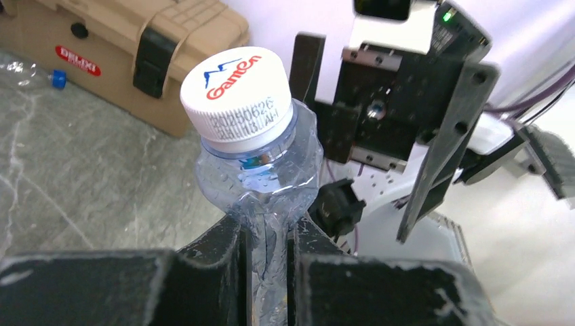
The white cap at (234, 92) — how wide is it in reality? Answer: 36 millimeters
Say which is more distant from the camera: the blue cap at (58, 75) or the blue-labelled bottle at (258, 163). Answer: the blue cap
